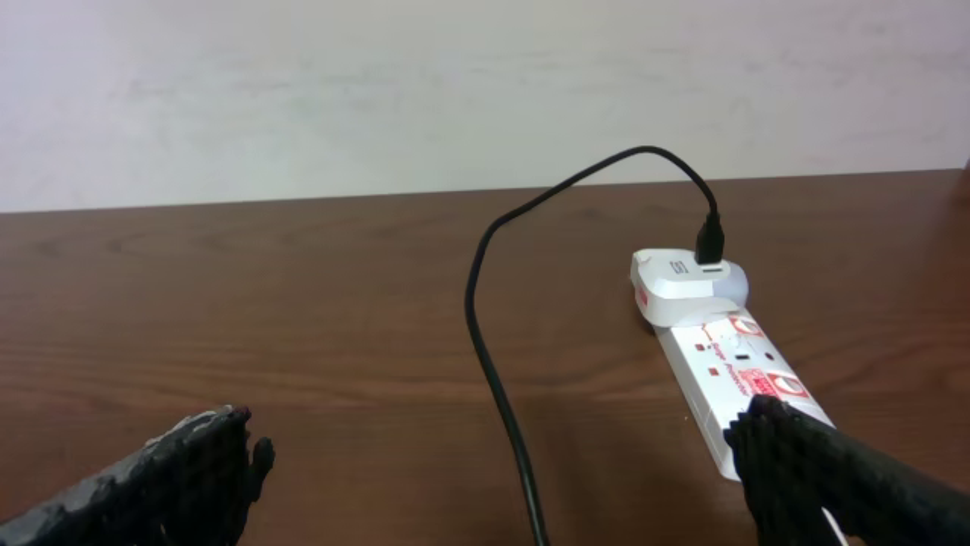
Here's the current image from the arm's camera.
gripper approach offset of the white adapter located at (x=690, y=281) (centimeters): 22.3
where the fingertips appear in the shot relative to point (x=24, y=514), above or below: above
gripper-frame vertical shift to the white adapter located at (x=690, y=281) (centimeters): 7.1 down
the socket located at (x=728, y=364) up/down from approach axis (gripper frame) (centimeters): 10.7 down
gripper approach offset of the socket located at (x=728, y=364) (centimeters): 18.0
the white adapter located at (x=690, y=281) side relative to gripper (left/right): right
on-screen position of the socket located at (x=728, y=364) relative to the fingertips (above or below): above
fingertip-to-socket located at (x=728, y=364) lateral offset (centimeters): 15.2 to the right
